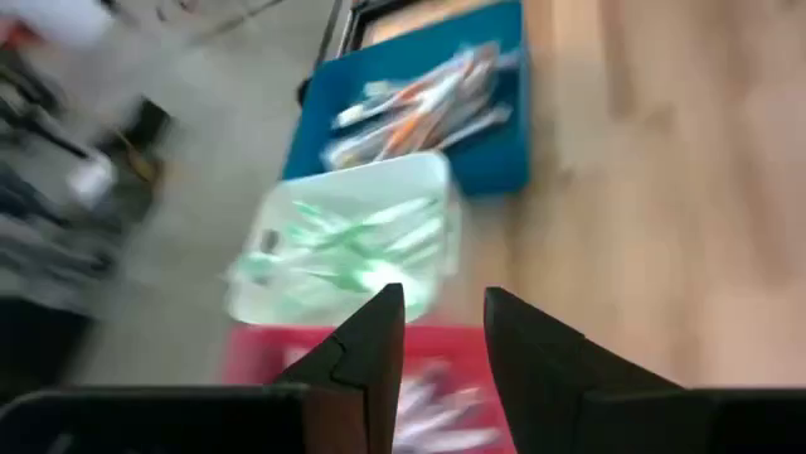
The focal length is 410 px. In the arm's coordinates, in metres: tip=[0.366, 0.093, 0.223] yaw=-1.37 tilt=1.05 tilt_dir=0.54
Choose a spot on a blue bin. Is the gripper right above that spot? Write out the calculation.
Blue bin: pixel (488, 158)
Going straight down, the gripper lands at: (590, 426)
Offset right in the image ≈ -0.020 m
Offset up in the image ≈ 0.188 m
Image right, in the arm's axes = (cos(yaw), sin(yaw)) = (cos(-1.37), sin(-1.37)) = (0.199, -0.980)
Image up, in the arm's axes = (-sin(yaw), cos(yaw)) = (0.980, 0.199)
Move = offset right · image right + offset up · image up = -0.020 · (0.199, -0.980) + 0.188 · (0.980, 0.199) = (0.180, 0.057) m
Goal = tip + move = (0.366, 0.093) + (0.180, 0.057) = (0.546, 0.150) m
Length of the move = √(0.180² + 0.057²) = 0.189 m
Lined up (within 0.02 m)? 0.189 ≥ 0.02, so no
